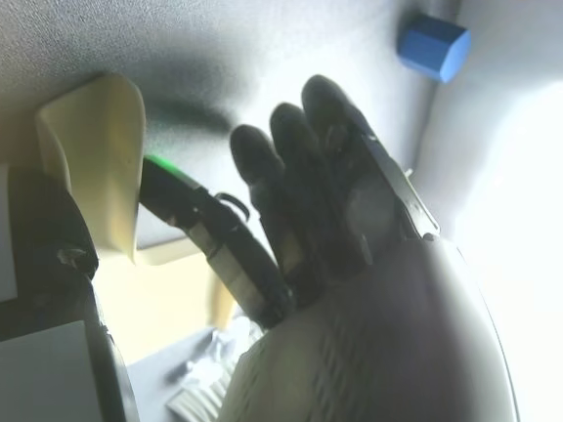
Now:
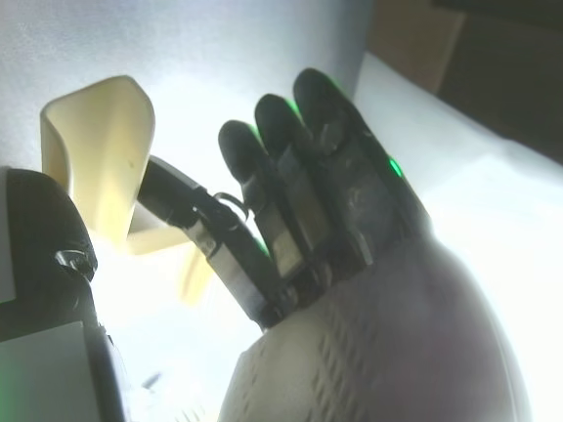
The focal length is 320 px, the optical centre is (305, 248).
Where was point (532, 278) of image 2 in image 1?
out of view
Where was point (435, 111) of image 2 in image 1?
out of view
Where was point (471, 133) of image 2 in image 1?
out of view
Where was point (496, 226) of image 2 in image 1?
out of view
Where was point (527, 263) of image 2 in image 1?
out of view
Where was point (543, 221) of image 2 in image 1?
out of view
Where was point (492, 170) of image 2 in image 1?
out of view
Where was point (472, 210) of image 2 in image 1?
out of view
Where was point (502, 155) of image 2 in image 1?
out of view
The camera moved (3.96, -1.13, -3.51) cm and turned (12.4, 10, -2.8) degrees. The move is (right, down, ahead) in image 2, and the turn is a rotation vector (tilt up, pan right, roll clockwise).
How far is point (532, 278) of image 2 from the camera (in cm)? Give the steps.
Same point in image 1: out of view, so can't triangulate
Depth ≈ 25.6 cm
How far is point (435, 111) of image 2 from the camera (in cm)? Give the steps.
Same point in image 1: out of view, so can't triangulate
Depth ≈ 26.8 cm
